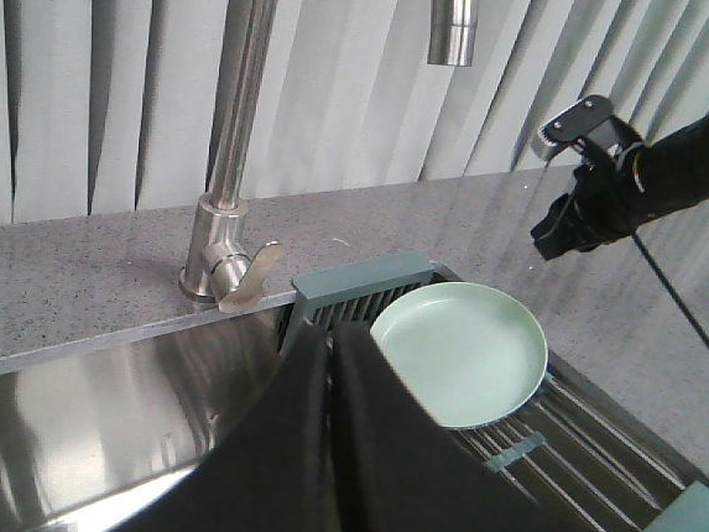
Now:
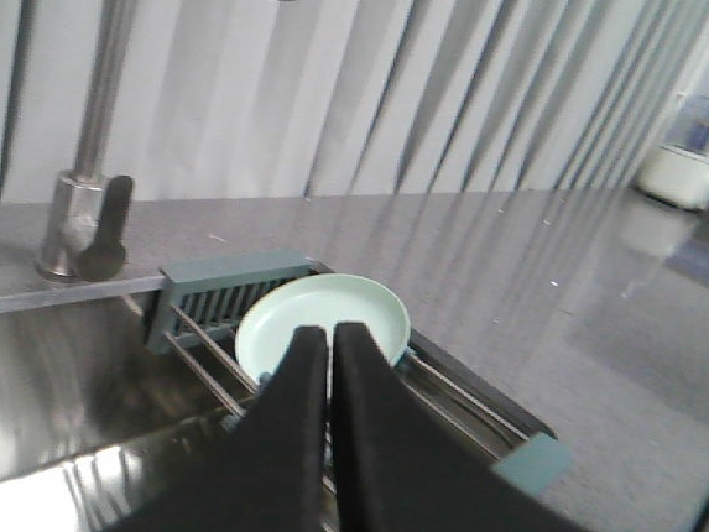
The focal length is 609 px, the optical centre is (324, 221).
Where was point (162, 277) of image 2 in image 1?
[294, 291]
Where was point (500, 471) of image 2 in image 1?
[659, 524]
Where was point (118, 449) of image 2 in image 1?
hidden
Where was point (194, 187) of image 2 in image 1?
[314, 181]
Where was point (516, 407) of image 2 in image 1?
[663, 442]
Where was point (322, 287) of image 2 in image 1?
[447, 296]
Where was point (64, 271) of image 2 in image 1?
[206, 292]
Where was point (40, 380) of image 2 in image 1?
[185, 392]
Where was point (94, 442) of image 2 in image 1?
hidden
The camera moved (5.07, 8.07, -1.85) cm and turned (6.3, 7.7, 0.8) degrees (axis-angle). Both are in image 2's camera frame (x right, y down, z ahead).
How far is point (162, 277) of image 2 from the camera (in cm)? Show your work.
Match in image 1: (294, 291)
Lens distortion: small
With the camera's turn undone = (294, 291) rotated by (-6.3, -7.7, -0.8) degrees = (211, 363)
Shift in y = 363 − 277 = 86 px
Pixels from centre = 363 − 221 = 142 px
Depth = (focal length × move down − pixels from centre × move ahead) / shift = (609 × 8.07 − 142 × (-1.85)) / 86 = (4914.63 − (-262.7)) / 86 = 5177.33 / 86 = 60.2 cm
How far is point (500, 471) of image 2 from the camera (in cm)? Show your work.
Match in image 1: (659, 524)
Lens distortion: small
With the camera's turn undone = (659, 524) rotated by (-6.3, -7.7, -0.8) degrees = (580, 585)
Shift in y = 585 − 471 = 114 px
Pixels from centre = 585 − 221 = 364 px
Depth = (focal length × move down − pixels from centre × move ahead) / shift = (609 × 8.07 − 364 × (-1.85)) / 114 = (4914.63 − (-673.4)) / 114 = 5588.03 / 114 = 49.0 cm
